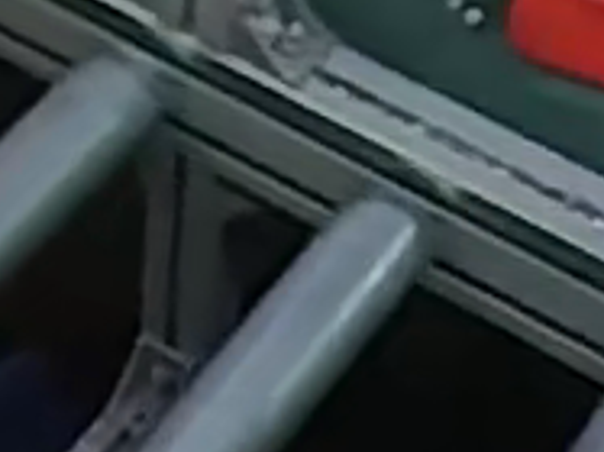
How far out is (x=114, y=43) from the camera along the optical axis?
0.97 metres

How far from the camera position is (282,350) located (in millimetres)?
860

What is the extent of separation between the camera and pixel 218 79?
96.5 centimetres

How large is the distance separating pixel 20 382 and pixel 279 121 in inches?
23.50

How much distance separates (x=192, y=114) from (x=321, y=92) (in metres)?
0.07

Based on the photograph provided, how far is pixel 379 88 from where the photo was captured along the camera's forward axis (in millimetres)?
941

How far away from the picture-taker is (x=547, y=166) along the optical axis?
3.034 ft

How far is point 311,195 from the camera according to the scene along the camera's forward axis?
95.9 cm

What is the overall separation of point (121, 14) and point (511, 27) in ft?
0.62

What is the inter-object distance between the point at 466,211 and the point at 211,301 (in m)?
0.20

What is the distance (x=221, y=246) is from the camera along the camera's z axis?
1048 millimetres

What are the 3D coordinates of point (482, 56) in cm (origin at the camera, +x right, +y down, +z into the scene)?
(8.6, -8.1, 95.2)

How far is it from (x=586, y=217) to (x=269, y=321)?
6.14 inches

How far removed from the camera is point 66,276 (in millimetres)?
1484

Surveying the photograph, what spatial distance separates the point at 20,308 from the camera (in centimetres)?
146.8

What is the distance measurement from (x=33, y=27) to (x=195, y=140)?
9.7 centimetres

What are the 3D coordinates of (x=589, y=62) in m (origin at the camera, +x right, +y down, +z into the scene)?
(0.134, -0.076, 0.934)

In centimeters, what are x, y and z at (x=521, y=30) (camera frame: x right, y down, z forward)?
(10.3, -9.2, 94.0)
